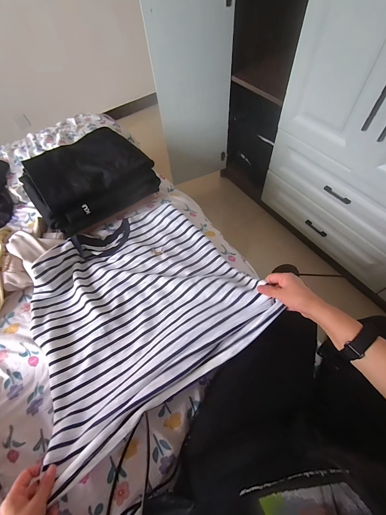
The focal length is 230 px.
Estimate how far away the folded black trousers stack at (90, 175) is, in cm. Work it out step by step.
Endpoints: (36, 209), (143, 152)
Actual size ≈ 34.7 cm
Size in the image = √((143 − 36)² + (209 − 152)²) = 121 px
Distance = focal length × actual size ÷ size in the image = 230 × 34.7 ÷ 121 = 66.0 cm
